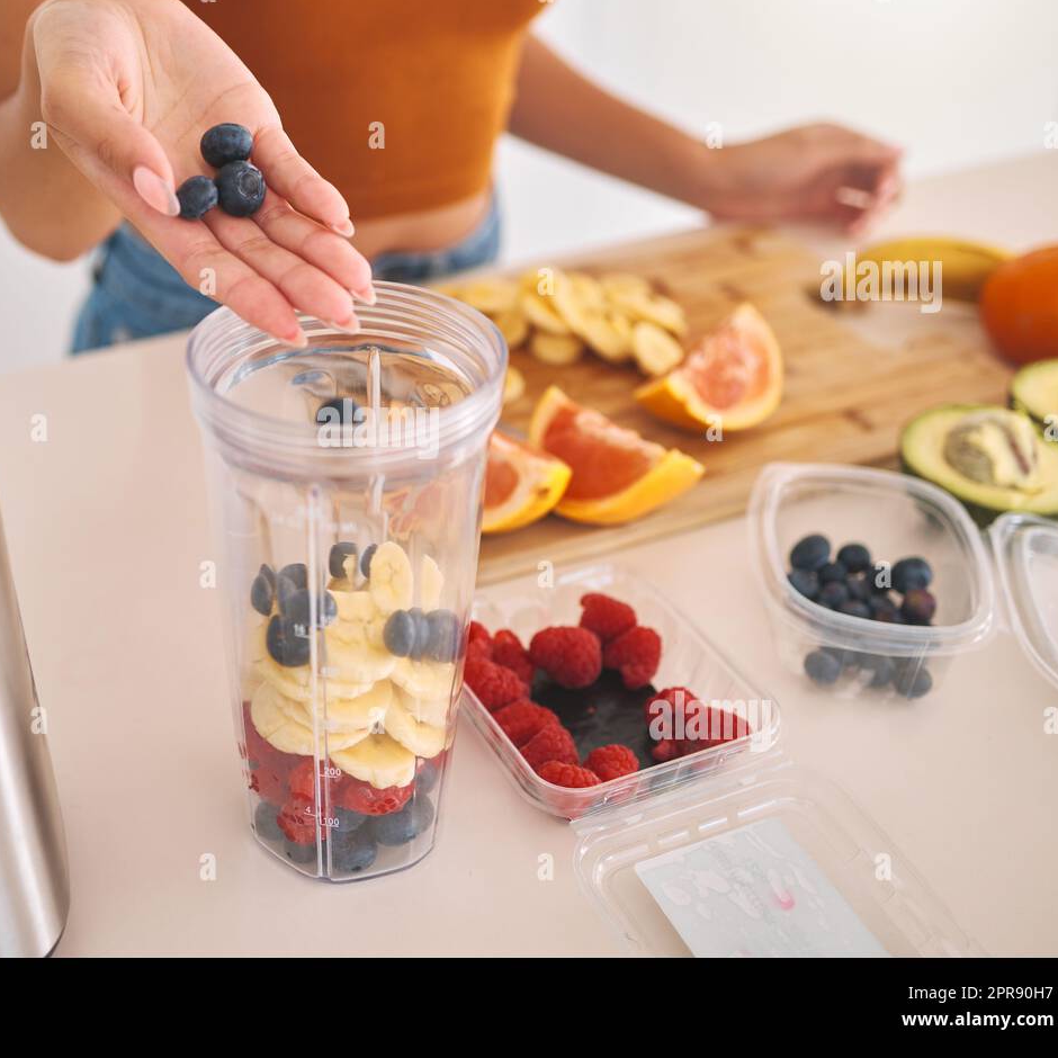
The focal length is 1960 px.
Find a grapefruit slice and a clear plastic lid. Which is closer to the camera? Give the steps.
Grapefruit slice: pixel (607, 463), depth ≈ 88.5 cm
Clear plastic lid: pixel (759, 872), depth ≈ 68.5 cm
Comparison: 68.5 < 88.5
Answer: clear plastic lid
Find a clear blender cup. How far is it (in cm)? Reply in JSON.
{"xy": [348, 564], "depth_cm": 64.8}
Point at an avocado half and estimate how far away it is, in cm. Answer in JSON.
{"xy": [994, 463], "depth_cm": 88.6}
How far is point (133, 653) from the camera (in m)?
0.795
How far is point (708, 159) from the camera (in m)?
1.196
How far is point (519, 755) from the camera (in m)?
0.715
